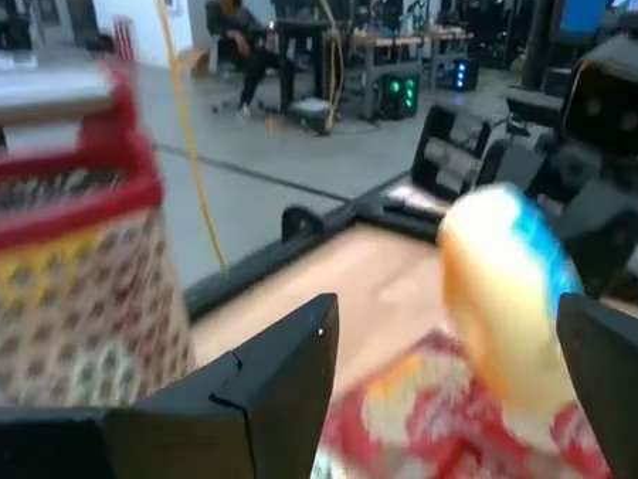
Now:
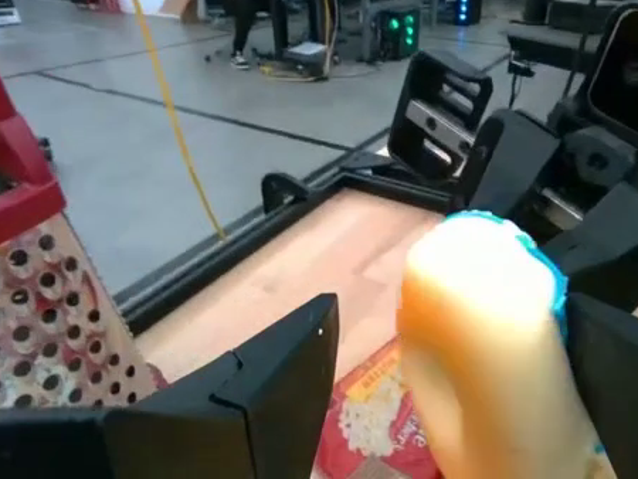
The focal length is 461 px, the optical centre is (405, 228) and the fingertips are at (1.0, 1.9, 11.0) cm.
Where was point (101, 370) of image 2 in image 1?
[152, 355]
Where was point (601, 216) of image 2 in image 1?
[581, 199]
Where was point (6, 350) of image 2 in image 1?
[81, 328]
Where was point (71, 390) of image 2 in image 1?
[125, 370]
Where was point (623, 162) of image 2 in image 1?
[592, 168]
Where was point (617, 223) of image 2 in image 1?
[592, 204]
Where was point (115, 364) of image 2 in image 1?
[162, 353]
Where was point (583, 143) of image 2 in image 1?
[562, 159]
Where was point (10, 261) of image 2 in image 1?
[104, 246]
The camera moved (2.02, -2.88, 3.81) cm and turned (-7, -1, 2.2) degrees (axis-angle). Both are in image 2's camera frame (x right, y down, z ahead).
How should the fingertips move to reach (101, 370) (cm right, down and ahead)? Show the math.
Match in image 1: (152, 355)
Lens distortion: small
Corrected for the turn = (152, 355) rotated by (7, 1, -2.2) degrees = (173, 304)
Parallax in x = 173 − 101 = 72 px
Pixels from centre = 173 − 405 = -232 px
Depth = (focal length × move right − pixels from centre × move ahead) ÷ parallax = (461 × 2.02 − (-232) × 3.81) ÷ 72 = (931.22 − (-883.92)) ÷ 72 = 1815.14 ÷ 72 = 25.2 cm
Right of the camera ≈ -16.8 cm
Down from the camera ≈ 7.9 cm
Offset = (right, down, depth) − fingertips = (-16.8, 7.9, 25.2) − (1.0, 1.9, 11.0) = (-17.8, 6.0, 14.2) cm
Would closing now pinch that exact spot? no
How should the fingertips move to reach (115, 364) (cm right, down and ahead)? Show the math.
Match in image 1: (162, 353)
Lens distortion: small
Corrected for the turn = (162, 353) rotated by (7, 1, -2.2) degrees = (182, 302)
Parallax in x = 182 − 115 = 67 px
Pixels from centre = 182 − 405 = -223 px
Depth = (focal length × move right − pixels from centre × move ahead) ÷ parallax = (461 × 2.02 − (-223) × 3.81) ÷ 67 = (931.22 − (-849.63)) ÷ 67 = 1780.85 ÷ 67 = 26.6 cm
Right of the camera ≈ -16.9 cm
Down from the camera ≈ 8.0 cm
Offset = (right, down, depth) − fingertips = (-16.9, 8.0, 26.6) − (1.0, 1.9, 11.0) = (-17.9, 6.1, 15.6) cm
Would closing now pinch that exact spot? no
